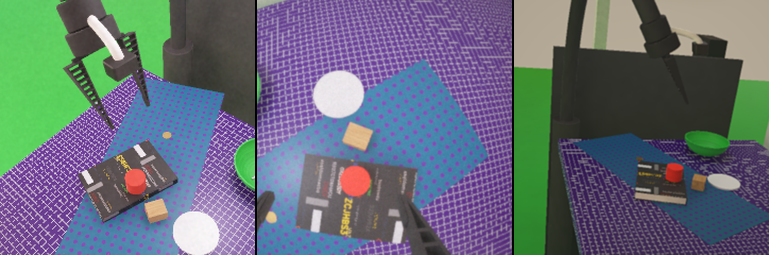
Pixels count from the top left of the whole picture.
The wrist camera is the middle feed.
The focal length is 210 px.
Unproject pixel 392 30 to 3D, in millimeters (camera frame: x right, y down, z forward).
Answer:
(22, -198, 398)

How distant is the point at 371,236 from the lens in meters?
0.29

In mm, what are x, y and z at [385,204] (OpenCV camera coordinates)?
(4, 119, 308)

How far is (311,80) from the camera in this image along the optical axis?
0.36 m

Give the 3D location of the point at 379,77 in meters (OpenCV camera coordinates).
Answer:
(-0.009, -0.091, 0.372)

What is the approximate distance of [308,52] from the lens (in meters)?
0.37

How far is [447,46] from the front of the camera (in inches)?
15.97

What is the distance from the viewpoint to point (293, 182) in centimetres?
31.5

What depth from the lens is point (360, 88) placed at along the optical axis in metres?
0.36

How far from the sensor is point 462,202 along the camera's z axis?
34.2 centimetres

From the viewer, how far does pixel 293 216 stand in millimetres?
302

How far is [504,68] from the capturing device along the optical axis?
41.5 cm
